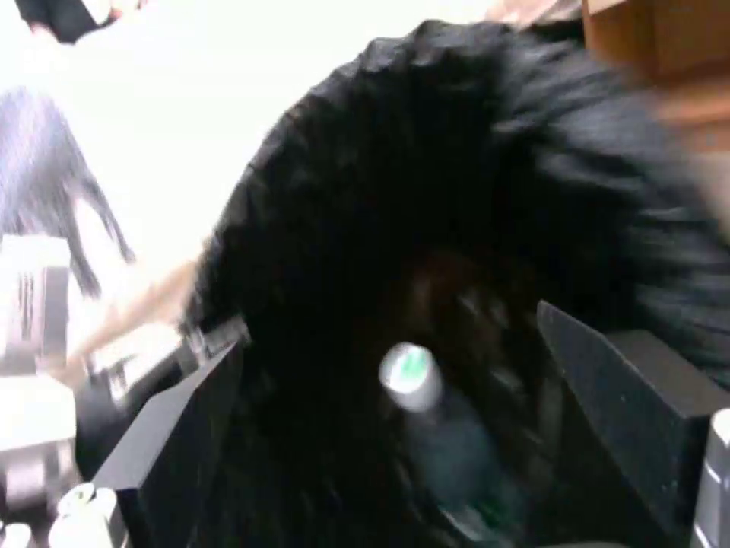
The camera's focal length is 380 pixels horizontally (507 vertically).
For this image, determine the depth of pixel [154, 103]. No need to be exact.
444 millimetres.
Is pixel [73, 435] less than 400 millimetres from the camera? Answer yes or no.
Yes.
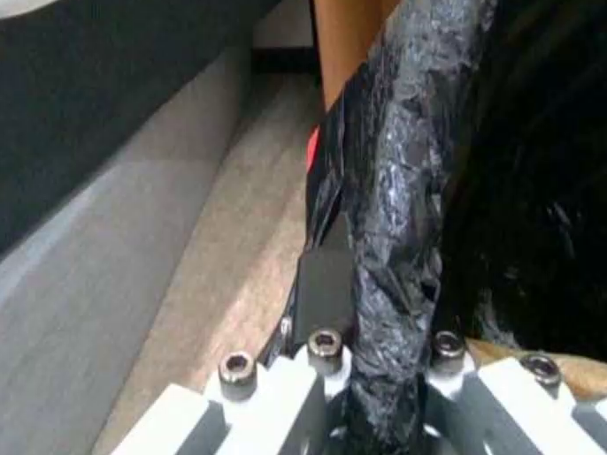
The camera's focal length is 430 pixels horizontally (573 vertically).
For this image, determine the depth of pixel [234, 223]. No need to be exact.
647 millimetres.
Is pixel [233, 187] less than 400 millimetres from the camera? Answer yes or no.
No.
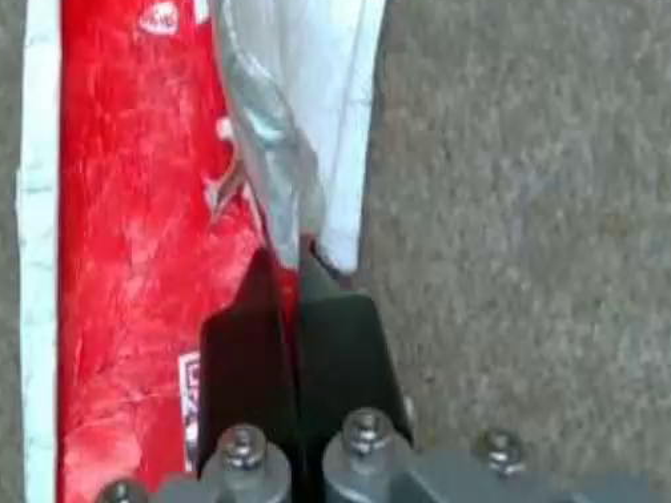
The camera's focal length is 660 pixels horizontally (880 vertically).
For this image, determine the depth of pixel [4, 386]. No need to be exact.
131 millimetres.
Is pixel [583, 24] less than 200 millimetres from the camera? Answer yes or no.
Yes.
